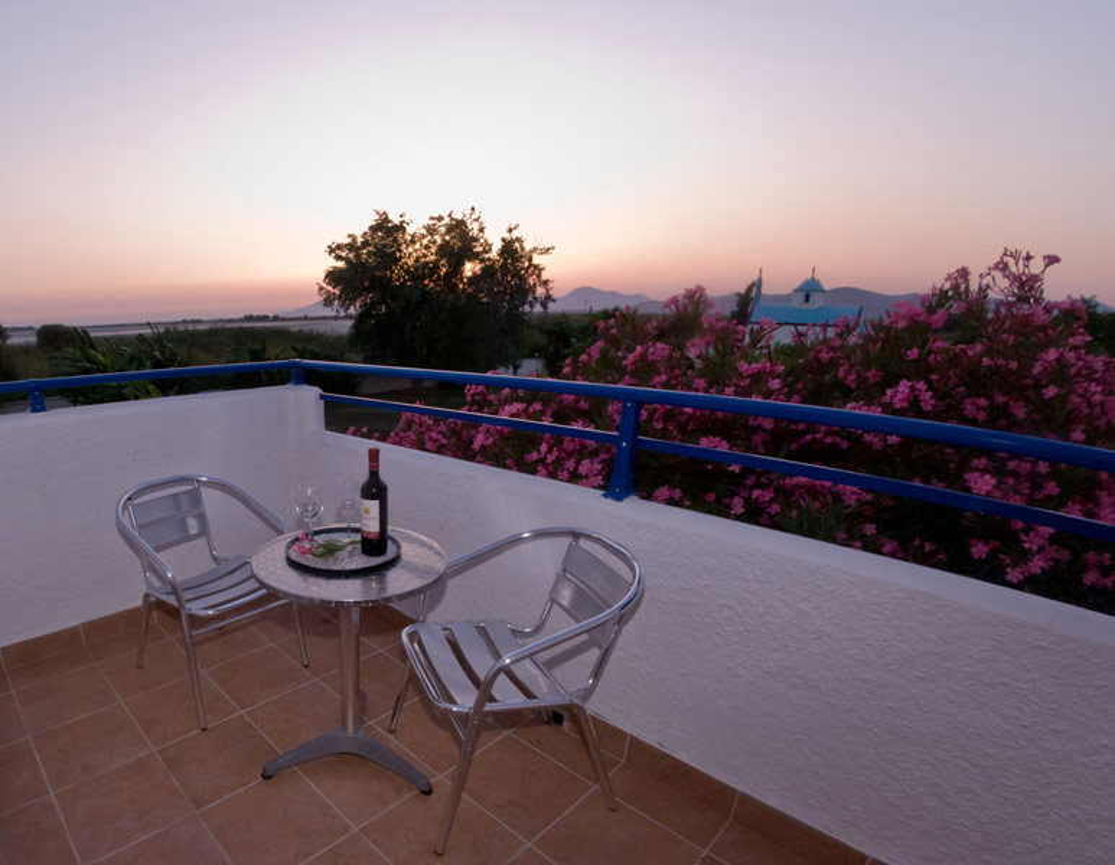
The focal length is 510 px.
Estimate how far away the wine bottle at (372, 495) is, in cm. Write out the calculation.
Endpoints: (373, 447), (374, 557)
Real size ~ 32.2 cm
Apparent size = sqrt((374 - 373)**2 + (557 - 447)**2) = 110 px
Depth = focal length * real size / apparent size = 510 * 32.2 / 110 = 149.3 cm
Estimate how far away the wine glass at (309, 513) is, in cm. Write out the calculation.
Endpoints: (304, 484), (311, 537)
Real size ~ 17.0 cm
Apparent size = sqrt((311 - 304)**2 + (537 - 484)**2) = 53 px
Depth = focal length * real size / apparent size = 510 * 17.0 / 53 = 163.6 cm
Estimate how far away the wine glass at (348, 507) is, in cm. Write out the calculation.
Endpoints: (346, 477), (346, 526)
Real size ~ 16.3 cm
Apparent size = 526 - 477 = 49 px
Depth = focal length * real size / apparent size = 510 * 16.3 / 49 = 169.7 cm
